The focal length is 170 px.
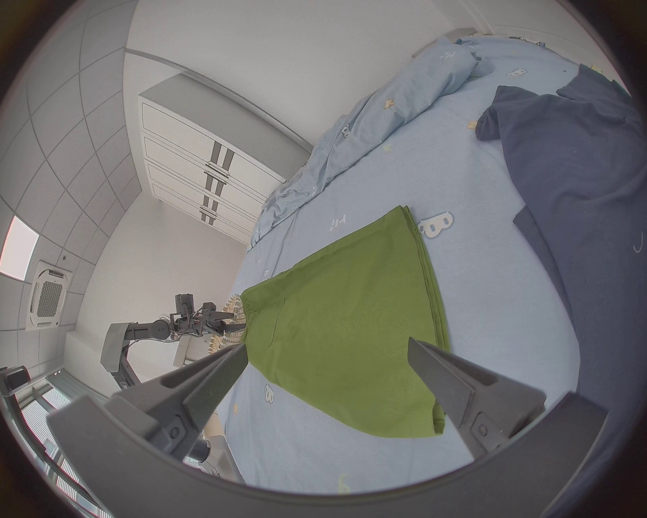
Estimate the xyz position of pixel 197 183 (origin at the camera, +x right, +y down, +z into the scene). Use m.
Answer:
(-1.301, -0.791, 1.494)

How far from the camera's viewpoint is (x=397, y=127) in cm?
36.9

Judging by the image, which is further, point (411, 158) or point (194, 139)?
point (194, 139)

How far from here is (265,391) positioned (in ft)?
1.065

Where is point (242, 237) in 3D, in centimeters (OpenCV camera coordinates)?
(-116.7, -32.0, 239.4)

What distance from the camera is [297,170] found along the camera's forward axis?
1395 millimetres

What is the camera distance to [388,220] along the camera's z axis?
0.232 metres

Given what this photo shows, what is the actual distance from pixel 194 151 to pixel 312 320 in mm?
1714

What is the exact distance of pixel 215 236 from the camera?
7.918 feet

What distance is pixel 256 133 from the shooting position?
3.999ft

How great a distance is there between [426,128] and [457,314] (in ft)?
1.217

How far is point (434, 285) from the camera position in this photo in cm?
16.9

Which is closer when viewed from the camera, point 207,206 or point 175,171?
point 175,171

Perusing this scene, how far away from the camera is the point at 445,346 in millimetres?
132

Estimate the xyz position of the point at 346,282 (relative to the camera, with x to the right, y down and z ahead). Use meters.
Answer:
(0.036, 0.035, 0.268)

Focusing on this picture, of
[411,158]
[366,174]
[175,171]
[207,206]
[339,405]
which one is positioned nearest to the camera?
[339,405]

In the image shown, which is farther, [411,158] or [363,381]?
[411,158]

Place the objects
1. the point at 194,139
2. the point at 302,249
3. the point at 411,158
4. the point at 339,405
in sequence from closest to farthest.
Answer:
the point at 339,405 < the point at 411,158 < the point at 302,249 < the point at 194,139

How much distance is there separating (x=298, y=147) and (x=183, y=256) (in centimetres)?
227.1

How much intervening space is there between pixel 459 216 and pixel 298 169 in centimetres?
148.3

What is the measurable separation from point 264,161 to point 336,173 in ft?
3.216

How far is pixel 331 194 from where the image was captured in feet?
1.669

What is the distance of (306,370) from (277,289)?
0.638ft
